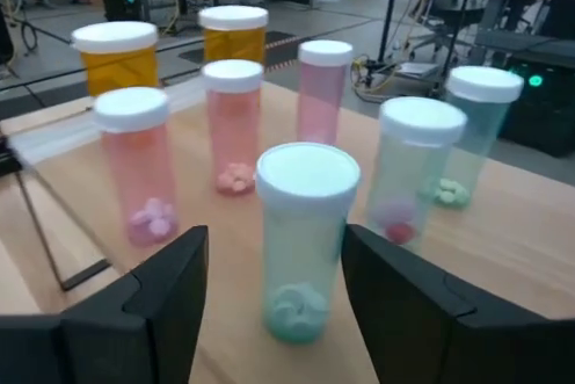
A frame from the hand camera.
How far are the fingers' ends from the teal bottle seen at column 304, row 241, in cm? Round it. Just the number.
1
